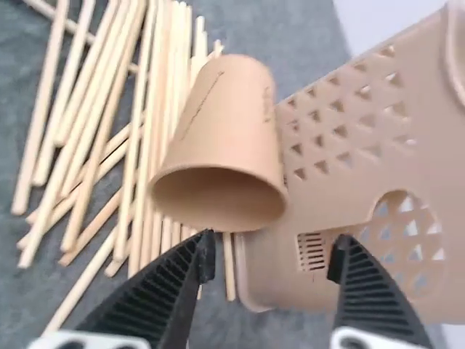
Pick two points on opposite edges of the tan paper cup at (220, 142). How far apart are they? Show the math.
True size ≈ 6.2 cm
Opposite edges: (178, 123), (282, 170)
Apparent size = √((282 - 178)² + (170 - 123)²) = 114 px
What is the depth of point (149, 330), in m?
0.079
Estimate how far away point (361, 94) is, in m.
0.171
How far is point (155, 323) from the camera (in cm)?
8.1
